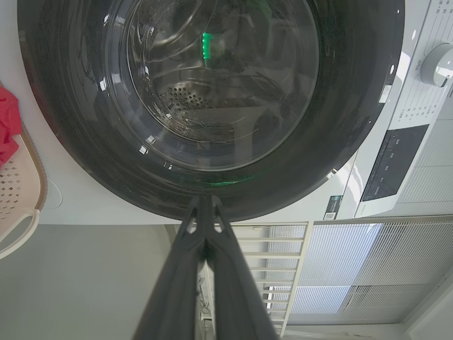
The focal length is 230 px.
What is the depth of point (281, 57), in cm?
33.3
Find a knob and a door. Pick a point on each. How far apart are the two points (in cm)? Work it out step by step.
Knob: at (443, 63), depth ≈ 31.1 cm
Door: at (59, 118), depth ≈ 34.6 cm
Offset in the image plane ≈ 57.0 cm
Depth offset = 34.6 − 31.1 = 3.5 cm
Straight-line distance = √(offset in the image plane² + depth offset²) = √(57.0² + 3.5²) = 57.1 cm
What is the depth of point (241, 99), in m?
0.381
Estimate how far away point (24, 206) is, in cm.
42.1
